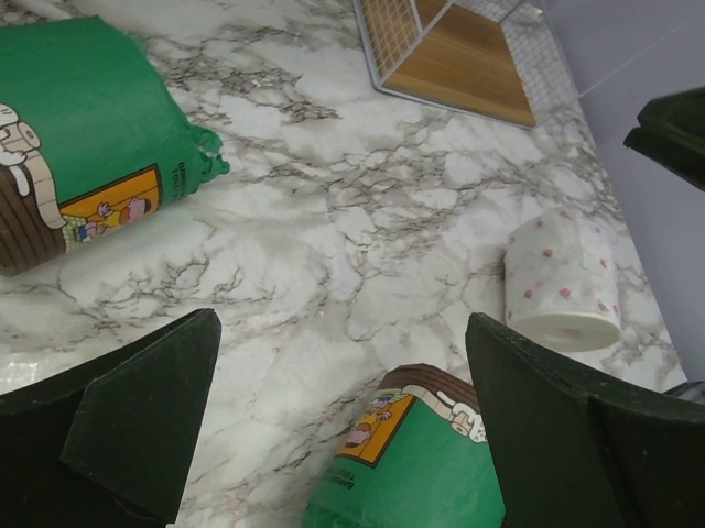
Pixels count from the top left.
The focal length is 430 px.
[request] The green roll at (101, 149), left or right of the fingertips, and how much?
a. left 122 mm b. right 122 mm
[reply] a
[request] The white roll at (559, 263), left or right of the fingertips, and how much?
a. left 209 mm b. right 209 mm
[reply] b
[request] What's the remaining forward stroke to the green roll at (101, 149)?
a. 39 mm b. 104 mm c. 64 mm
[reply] b
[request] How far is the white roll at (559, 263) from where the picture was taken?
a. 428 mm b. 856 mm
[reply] a
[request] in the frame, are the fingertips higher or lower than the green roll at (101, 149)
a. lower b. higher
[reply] a
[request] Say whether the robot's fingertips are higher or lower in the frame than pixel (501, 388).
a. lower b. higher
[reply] b
